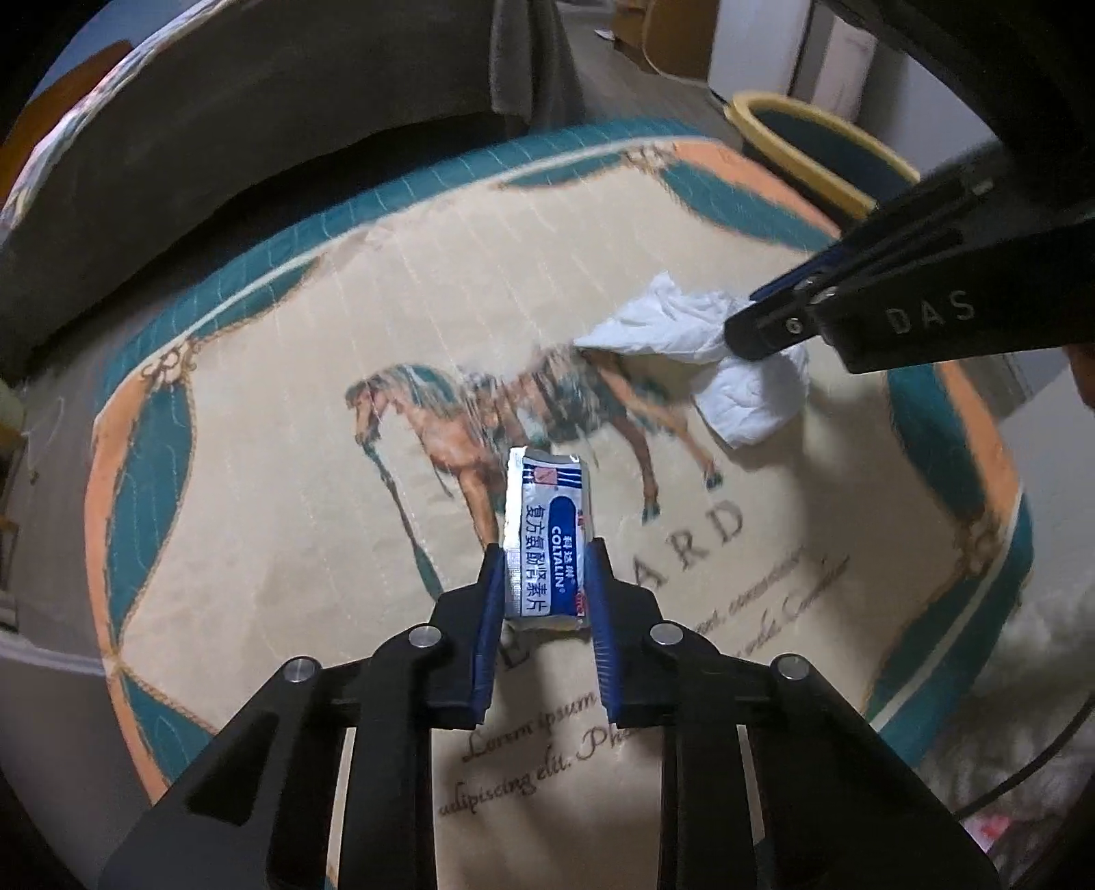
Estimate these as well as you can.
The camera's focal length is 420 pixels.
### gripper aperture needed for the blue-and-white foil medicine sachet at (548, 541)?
2.7 centimeters

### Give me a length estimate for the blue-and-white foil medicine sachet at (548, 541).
5.4 centimeters

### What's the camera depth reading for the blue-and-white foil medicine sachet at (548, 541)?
12.3 centimeters

